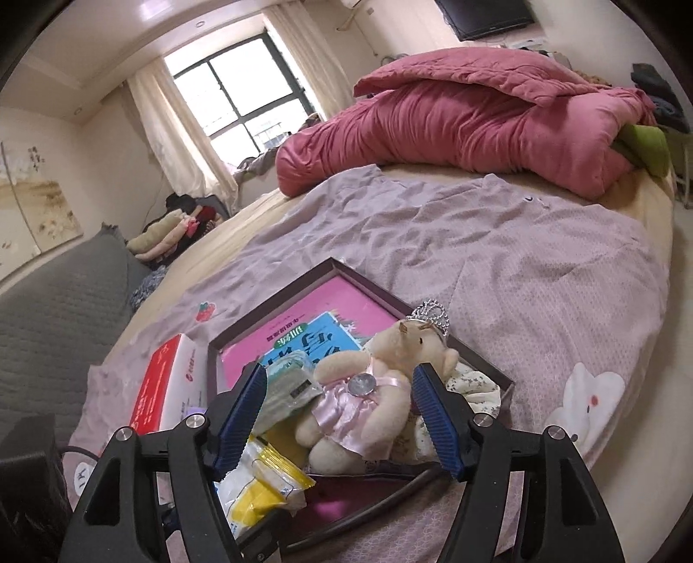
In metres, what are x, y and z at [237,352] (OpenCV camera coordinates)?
(-0.148, 0.079, 0.352)

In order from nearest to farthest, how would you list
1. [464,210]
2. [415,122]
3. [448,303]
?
1. [448,303]
2. [464,210]
3. [415,122]

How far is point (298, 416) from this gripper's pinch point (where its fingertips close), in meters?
0.048

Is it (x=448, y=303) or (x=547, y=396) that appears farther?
(x=448, y=303)

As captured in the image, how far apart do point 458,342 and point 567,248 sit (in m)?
0.182

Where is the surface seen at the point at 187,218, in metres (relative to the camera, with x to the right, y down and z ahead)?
(-1.204, -0.611, 1.769)

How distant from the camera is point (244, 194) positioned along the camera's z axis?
8.716ft

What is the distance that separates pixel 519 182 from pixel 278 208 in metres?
0.950

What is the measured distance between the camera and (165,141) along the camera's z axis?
1970 millimetres

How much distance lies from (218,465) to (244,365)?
0.931 ft

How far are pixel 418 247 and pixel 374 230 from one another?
107 mm

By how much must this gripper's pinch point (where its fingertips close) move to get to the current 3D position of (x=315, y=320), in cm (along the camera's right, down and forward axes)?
(-3.5, -0.6, 20.5)

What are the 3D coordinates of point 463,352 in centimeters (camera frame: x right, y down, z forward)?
(9.0, 4.1, 18.0)

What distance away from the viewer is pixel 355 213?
0.555 m

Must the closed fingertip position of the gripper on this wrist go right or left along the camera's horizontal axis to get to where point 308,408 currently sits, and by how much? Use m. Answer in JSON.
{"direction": "left", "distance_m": 0.021}

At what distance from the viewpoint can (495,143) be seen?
0.358 m

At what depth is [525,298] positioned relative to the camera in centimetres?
20.6

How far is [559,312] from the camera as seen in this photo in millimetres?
176

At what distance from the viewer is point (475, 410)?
12.1cm

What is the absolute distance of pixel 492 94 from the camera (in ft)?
1.098

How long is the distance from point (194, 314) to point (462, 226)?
577 mm

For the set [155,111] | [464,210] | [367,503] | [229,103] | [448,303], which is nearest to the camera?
[367,503]

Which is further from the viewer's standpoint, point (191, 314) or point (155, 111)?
point (155, 111)

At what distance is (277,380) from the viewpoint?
5.78 inches

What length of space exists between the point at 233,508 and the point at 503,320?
24.6 centimetres

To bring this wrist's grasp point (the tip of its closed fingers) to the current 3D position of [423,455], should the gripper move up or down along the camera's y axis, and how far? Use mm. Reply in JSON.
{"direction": "down", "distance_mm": 47}

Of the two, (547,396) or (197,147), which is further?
(197,147)
